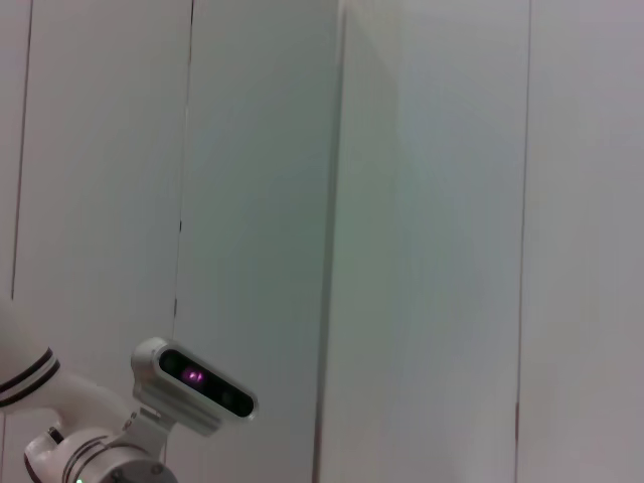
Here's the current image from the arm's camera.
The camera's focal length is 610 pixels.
distance the surface at [383, 363] and the surface at [84, 330] -> about 0.74 meters
The surface at [276, 393] is it farther from camera than the surface at [455, 453]? Yes or no? -> yes
What's the depth to the surface at [525, 291]? -> about 0.72 meters
If I'm looking through this camera, how far away is the surface at [383, 363]? -> about 1.09 meters
Find the distance between the surface at [126, 119] and the camera. -> about 1.42 meters
